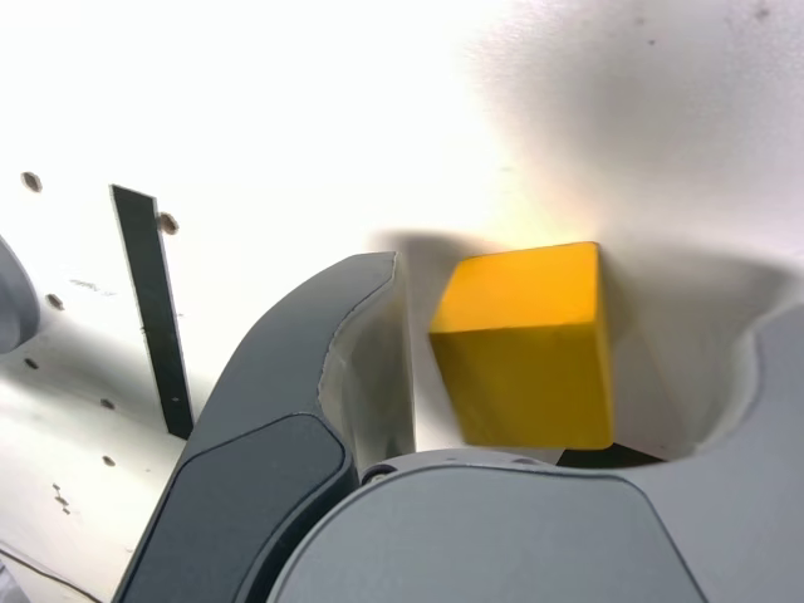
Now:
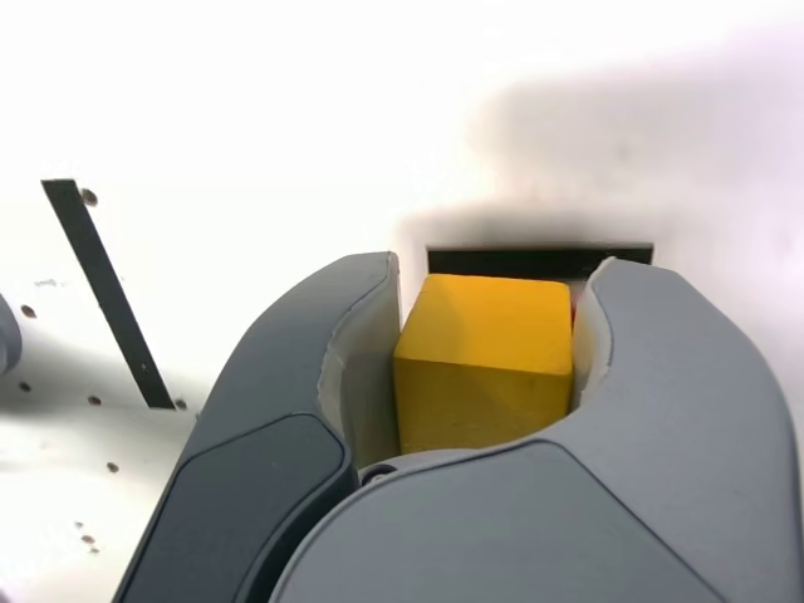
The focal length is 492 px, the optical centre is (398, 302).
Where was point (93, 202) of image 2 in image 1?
[172, 230]
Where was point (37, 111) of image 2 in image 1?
[129, 106]
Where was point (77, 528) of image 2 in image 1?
[53, 489]
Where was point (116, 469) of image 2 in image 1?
[112, 463]
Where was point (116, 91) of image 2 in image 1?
[244, 121]
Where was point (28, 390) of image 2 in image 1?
[34, 367]
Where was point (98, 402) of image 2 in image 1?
[111, 407]
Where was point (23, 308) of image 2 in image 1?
[49, 297]
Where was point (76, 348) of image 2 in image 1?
[101, 353]
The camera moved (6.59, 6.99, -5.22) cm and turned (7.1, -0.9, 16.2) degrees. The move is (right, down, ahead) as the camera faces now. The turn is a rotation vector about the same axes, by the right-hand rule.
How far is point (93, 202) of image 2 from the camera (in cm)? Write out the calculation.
In image 1: (172, 230)
Lens distortion: small
With the camera's turn undone = (172, 230) rotated by (-7.1, 0.9, -16.2) degrees = (179, 355)
Shift in y = 355 − 202 = 153 px
Pixels from centre = 355 − 302 = 53 px
Depth = (focal length × move down − pixels from centre × move ahead) ÷ shift = (492 × 6.99 − 53 × (-5.22)) ÷ 153 = (3439.08 − (-276.66)) ÷ 153 = 3715.74 ÷ 153 = 24.3 cm
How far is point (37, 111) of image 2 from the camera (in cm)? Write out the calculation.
In image 1: (129, 106)
Lens distortion: small
With the camera's turn undone = (129, 106) rotated by (-7.1, 0.9, -16.2) degrees = (113, 251)
Shift in y = 251 − 111 = 140 px
Pixels from centre = 251 − 302 = -51 px
Depth = (focal length × move down − pixels from centre × move ahead) ÷ shift = (492 × 6.99 − (-51) × (-5.22)) ÷ 140 = (3439.08 − 266.22) ÷ 140 = 3172.86 ÷ 140 = 22.7 cm
